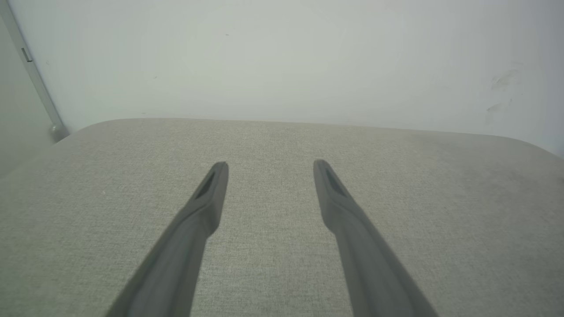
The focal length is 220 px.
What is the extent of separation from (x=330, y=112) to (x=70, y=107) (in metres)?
0.82

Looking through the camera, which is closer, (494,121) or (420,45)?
(420,45)

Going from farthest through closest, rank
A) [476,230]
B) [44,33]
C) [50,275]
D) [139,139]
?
[44,33] → [139,139] → [476,230] → [50,275]

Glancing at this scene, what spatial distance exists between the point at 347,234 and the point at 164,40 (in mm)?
677

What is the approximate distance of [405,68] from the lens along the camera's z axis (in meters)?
0.61

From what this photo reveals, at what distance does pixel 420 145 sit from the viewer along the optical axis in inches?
16.31

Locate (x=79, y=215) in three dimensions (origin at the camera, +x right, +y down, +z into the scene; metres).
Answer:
(-0.226, 0.074, 0.232)

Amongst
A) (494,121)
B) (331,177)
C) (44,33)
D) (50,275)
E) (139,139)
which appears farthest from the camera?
(494,121)

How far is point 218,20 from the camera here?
543 mm

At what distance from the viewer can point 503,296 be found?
0.19 meters

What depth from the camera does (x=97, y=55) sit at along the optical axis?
579mm

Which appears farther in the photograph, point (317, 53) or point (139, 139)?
point (317, 53)

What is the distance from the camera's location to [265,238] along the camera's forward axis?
223 mm

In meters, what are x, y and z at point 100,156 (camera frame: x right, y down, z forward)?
(-0.286, 0.010, 0.334)

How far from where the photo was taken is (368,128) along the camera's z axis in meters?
0.48

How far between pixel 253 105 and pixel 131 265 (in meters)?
0.53

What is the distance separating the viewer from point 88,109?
66.1 centimetres

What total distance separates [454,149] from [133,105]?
84.3 cm

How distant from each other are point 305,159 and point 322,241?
0.15 meters

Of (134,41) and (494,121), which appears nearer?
(134,41)

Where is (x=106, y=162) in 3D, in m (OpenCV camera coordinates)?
(-0.263, 0.019, 0.319)

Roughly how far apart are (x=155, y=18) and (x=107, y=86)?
10.26 inches

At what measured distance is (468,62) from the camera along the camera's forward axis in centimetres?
60.9
